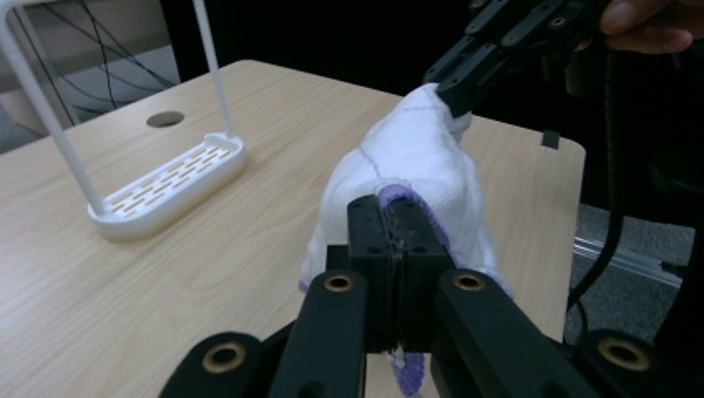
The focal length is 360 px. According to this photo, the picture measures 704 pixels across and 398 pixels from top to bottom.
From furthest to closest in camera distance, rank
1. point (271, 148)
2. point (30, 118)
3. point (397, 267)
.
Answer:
point (30, 118)
point (271, 148)
point (397, 267)

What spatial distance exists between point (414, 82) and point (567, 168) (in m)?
0.67

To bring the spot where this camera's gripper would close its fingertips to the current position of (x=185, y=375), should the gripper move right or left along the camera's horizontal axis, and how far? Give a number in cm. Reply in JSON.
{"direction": "left", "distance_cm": 3.3}

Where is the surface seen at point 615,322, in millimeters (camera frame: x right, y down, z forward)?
(644, 302, 873)

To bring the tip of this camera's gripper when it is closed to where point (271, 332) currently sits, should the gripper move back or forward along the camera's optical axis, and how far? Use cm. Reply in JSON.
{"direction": "forward", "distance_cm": 14.4}

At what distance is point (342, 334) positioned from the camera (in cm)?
5.6

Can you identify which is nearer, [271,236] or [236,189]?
[271,236]

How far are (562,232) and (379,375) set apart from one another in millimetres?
230

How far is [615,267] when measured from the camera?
1.00m

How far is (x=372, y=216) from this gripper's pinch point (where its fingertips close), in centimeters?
1.9

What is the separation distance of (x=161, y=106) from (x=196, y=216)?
267 millimetres

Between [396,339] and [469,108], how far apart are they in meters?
0.16

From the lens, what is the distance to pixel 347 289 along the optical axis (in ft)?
0.22

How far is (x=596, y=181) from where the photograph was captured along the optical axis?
0.93 meters

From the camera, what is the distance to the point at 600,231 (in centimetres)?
105.9

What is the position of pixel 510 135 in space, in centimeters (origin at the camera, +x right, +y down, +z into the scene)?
(21.5, -8.7, 48.7)

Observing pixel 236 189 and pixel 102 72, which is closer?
pixel 236 189

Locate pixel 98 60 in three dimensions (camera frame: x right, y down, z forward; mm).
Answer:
(-1038, -570, 1464)

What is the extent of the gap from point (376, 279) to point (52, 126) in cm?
28.4

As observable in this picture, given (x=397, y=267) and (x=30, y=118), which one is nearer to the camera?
(x=397, y=267)

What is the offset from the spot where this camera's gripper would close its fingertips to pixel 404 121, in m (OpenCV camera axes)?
(0.017, -0.046, 0.067)

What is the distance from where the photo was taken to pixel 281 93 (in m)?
0.57

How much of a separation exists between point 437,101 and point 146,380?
0.25 meters

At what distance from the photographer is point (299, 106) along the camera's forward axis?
53.7 centimetres

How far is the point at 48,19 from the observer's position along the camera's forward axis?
128.3 centimetres

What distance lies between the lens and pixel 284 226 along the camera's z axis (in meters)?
0.34

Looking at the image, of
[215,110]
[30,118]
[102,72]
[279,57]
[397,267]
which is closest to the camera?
[397,267]
